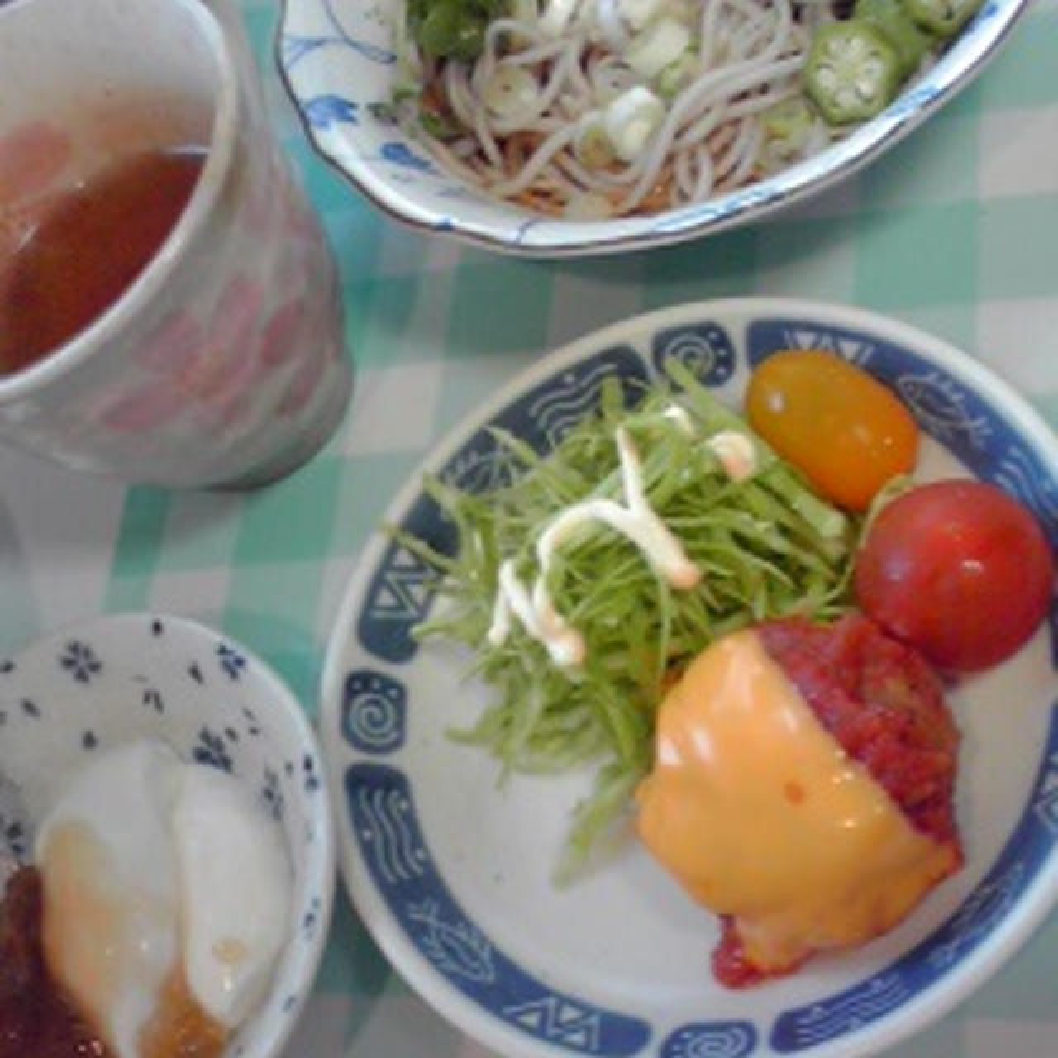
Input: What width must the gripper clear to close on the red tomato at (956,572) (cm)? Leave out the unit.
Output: 4.2
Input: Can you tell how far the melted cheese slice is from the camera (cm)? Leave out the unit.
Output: 50.7
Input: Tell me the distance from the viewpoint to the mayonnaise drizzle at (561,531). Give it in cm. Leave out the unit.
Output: 56.7
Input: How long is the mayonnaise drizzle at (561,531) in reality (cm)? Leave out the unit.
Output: 6.5
